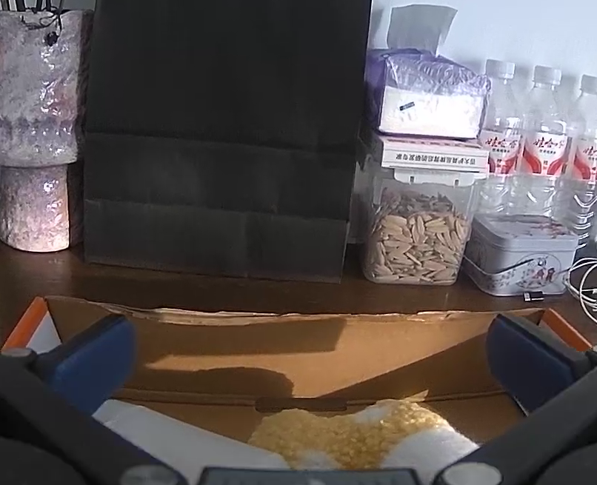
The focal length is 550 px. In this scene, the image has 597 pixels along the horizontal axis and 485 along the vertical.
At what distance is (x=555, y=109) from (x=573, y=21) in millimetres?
113

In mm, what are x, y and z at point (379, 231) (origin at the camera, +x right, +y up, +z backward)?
(76, 10, -516)

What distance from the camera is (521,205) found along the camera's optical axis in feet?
1.916

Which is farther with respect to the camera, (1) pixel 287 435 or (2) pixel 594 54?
(2) pixel 594 54

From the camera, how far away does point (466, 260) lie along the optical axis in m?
0.565

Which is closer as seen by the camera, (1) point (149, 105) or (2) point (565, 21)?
(1) point (149, 105)

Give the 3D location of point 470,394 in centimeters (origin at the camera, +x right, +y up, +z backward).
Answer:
(12.0, -10.9, -36.7)

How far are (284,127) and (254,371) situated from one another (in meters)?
0.233

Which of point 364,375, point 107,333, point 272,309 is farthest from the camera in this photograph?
point 272,309

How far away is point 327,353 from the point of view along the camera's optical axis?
1.109 feet

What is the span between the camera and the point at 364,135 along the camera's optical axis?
49.5 centimetres

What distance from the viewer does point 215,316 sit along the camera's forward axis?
0.322m

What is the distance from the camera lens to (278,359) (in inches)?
13.23

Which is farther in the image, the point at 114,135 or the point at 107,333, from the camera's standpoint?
the point at 114,135

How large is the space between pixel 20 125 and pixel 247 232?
0.238 m

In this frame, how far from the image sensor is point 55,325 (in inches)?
12.21

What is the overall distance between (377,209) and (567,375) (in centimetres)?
41.9

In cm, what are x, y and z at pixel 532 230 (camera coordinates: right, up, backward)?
(23.8, 0.8, -53.1)

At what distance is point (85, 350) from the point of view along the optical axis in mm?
112

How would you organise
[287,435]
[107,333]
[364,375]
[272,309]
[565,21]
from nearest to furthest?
1. [107,333]
2. [287,435]
3. [364,375]
4. [272,309]
5. [565,21]

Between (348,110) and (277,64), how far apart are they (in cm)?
7.5

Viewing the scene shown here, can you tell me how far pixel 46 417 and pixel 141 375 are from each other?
0.271m

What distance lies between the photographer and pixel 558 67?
576 mm
